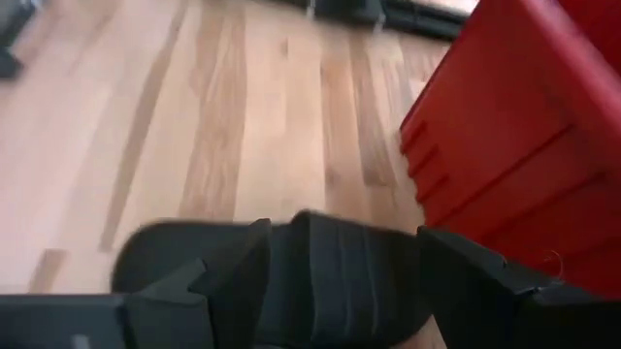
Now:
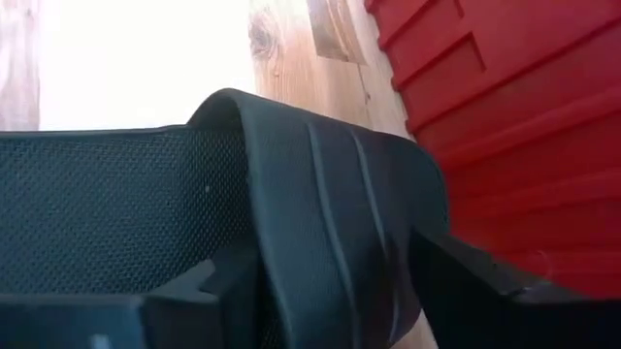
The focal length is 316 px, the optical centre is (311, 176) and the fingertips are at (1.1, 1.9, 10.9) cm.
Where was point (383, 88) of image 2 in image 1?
[409, 201]
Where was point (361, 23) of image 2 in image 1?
[396, 162]
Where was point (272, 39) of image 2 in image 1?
[337, 178]
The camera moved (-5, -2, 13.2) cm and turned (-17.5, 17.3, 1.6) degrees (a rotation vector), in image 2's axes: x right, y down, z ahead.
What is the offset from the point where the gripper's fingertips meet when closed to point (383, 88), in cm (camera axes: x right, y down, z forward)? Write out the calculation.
Match in image 1: (409, 201)
Lens distortion: small
Corrected for the turn = (409, 201) rotated by (17.5, -17.3, -1.6) degrees = (310, 102)
Parallax in x = 310 − 383 = -73 px
Pixels from centre = 310 − 311 = -1 px
Depth = (focal length × move right − pixels from centre × move ahead) / parallax = (316 × (-5) − (-1) × 13.2) / (-73) = (-1580 − (-13.2)) / (-73) = -1566.8 / (-73) = 21.5 cm
Right of the camera = (x − centre x) × depth / focal length = (383 − 311) × 21.5 / 316 = 4.9 cm
Down from the camera = (y − centre y) × depth / focal length = (88 − 176) × 21.5 / 316 = -6.0 cm
Offset = (right, down, depth) − fingertips = (4.9, -6.0, 21.5) − (1.1, 1.9, 10.9) = (3.8, -7.9, 10.6) cm
Between the fingers? no
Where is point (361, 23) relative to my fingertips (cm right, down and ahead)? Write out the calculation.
Match in image 1: (396, 162)
Lens distortion: small
Corrected for the turn = (396, 162) rotated by (17.5, -17.3, -1.6) degrees = (298, 61)
Parallax in x = 298 − 361 = -63 px
Pixels from centre = 298 − 311 = -13 px
Depth = (focal length × move right − pixels from centre × move ahead) / parallax = (316 × (-5) − (-13) × 13.2) / (-63) = (-1580 − (-171.6)) / (-63) = -1408.4 / (-63) = 22.4 cm
Right of the camera = (x − centre x) × depth / focal length = (361 − 311) × 22.4 / 316 = 3.5 cm
Down from the camera = (y − centre y) × depth / focal length = (23 − 176) × 22.4 / 316 = -10.8 cm
Offset = (right, down, depth) − fingertips = (3.5, -10.8, 22.4) − (1.1, 1.9, 10.9) = (2.4, -12.7, 11.5) cm
Between the fingers? no
